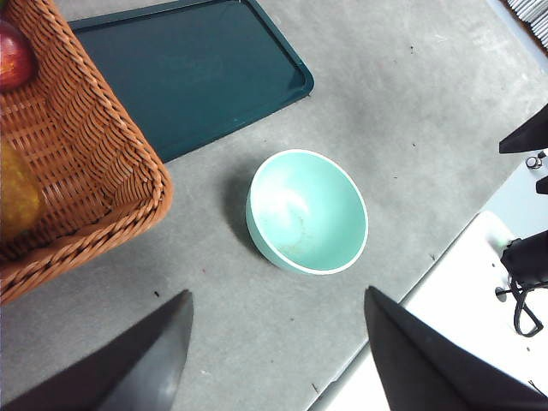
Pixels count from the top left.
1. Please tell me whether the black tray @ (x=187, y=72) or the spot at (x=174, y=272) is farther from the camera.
My answer is the black tray @ (x=187, y=72).
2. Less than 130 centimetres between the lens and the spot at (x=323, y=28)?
yes
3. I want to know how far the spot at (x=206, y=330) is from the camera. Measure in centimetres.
Its depth is about 32.1 centimetres.
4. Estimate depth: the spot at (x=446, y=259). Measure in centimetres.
47.3 centimetres or so.
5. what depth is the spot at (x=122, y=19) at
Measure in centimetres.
It's about 39.7 centimetres away.
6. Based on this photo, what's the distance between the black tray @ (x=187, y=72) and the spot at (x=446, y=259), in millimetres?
About 368 millimetres.
